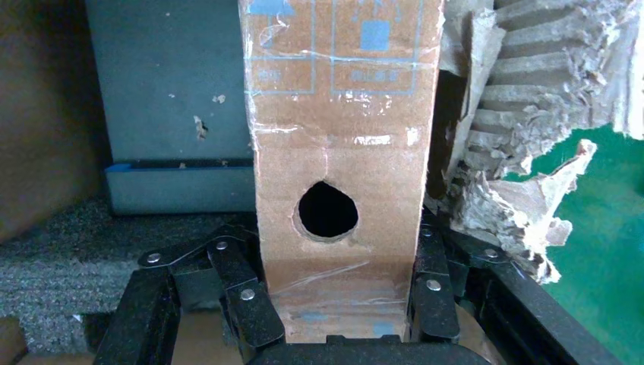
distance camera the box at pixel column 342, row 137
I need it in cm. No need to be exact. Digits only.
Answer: 9
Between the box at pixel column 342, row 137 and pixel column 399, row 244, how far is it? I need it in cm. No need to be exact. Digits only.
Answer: 4
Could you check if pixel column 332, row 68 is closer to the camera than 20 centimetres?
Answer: yes
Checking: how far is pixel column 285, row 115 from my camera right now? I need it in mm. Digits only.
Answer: 87
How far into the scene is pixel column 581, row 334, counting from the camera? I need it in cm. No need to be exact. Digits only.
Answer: 8
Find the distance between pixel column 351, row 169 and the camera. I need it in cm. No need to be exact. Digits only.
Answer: 9
